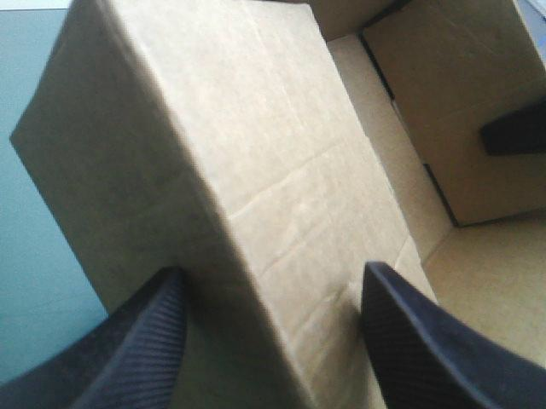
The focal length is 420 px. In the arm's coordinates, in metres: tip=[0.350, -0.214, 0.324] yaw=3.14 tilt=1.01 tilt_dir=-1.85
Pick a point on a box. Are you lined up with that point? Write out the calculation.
Box: pixel (196, 135)
Going straight down, the gripper lands at: (275, 294)
Offset right in the image ≈ -0.033 m
Offset up in the image ≈ 0.024 m
Image right, in the arm's axes = (cos(yaw), sin(yaw)) = (cos(3.14), sin(3.14)) = (-1.000, 0.002)
Image up, in the arm's axes = (-sin(yaw), cos(yaw)) = (-0.002, -1.000)
Move = offset right × image right + offset up × image up = -0.033 × (-1.000, 0.002) + 0.024 × (-0.002, -1.000) = (0.033, -0.024) m
New position = tip + move = (0.350, -0.214) + (0.033, -0.024) = (0.383, -0.238) m
Distance to move = √(0.033² + (-0.024)²) = 0.041 m
Lined up (within 0.02 m)? 0.041 ≥ 0.02, so no
